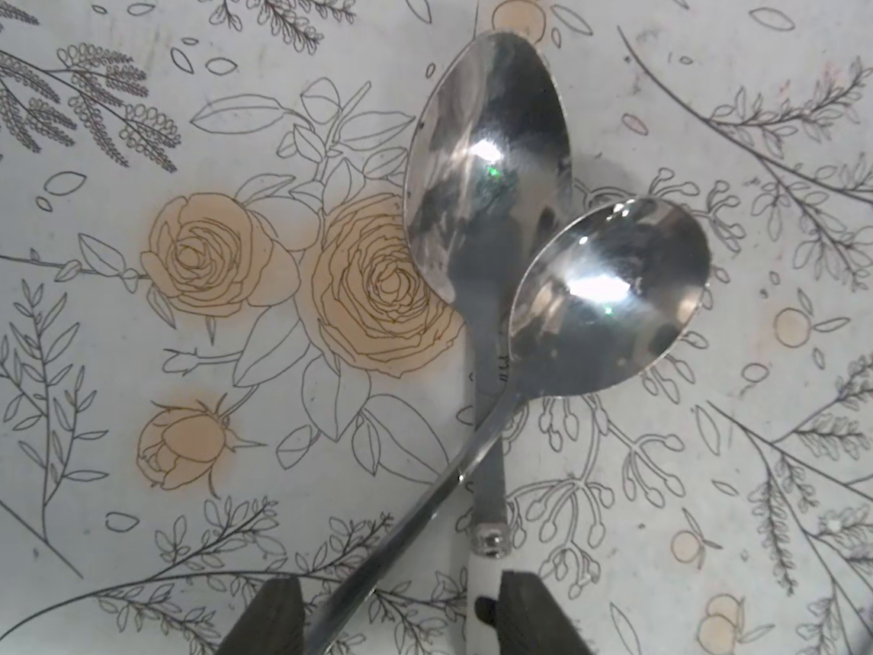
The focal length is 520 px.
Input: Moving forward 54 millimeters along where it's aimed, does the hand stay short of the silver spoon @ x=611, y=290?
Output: no
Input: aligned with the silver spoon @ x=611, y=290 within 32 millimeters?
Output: no
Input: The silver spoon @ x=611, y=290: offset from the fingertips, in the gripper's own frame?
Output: 42 millimeters right, 45 millimeters up, 29 millimeters forward
